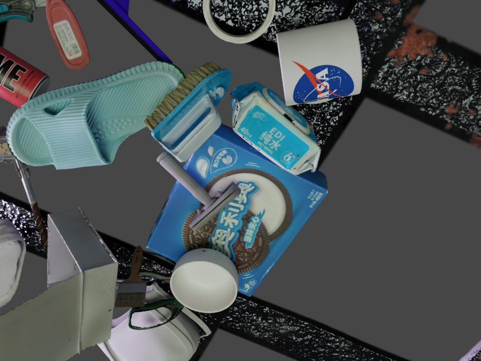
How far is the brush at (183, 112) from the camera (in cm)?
61.4
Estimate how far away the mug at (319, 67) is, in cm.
58.7
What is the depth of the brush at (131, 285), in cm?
74.4
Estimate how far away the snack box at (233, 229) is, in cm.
71.4
